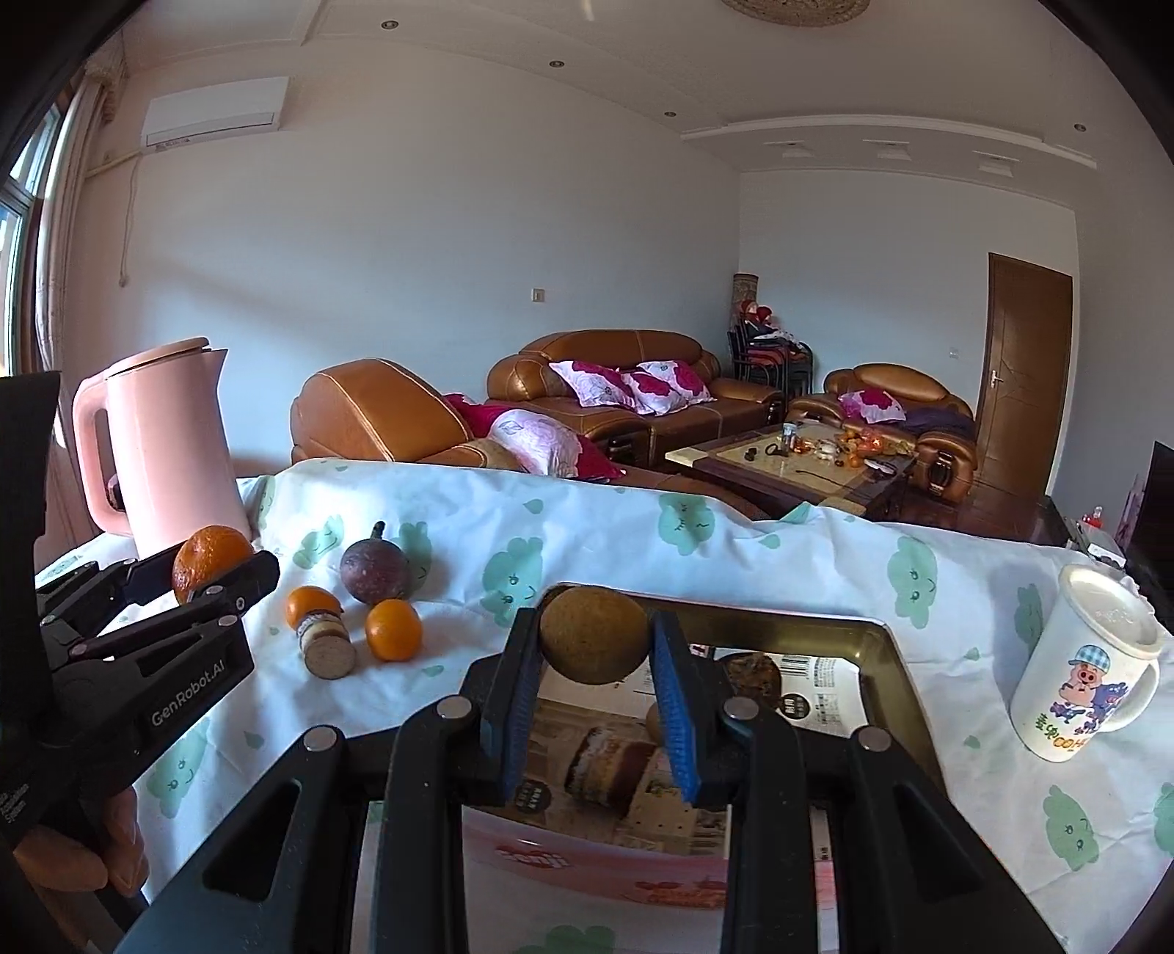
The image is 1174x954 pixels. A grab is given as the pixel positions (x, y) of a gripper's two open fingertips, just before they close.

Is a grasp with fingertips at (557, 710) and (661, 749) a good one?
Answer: No

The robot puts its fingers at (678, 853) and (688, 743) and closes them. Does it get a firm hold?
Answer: No

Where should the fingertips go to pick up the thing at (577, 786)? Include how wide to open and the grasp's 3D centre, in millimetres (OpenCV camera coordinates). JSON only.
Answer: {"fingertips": [[556, 766], [666, 807]], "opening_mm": 53, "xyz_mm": [8, 122, 168]}

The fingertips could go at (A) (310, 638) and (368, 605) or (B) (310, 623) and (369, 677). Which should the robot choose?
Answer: B

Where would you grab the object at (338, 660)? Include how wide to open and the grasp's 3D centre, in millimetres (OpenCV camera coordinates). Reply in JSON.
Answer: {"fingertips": [[293, 665], [358, 633]], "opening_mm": 50, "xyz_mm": [-166, 90, 236]}

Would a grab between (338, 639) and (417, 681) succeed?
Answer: No

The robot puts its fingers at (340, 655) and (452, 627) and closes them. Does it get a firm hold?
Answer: No

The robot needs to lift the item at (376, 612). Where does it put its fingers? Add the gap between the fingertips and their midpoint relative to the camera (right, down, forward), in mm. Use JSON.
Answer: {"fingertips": [[362, 631], [436, 647]], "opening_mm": 56, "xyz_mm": [-121, 83, 254]}

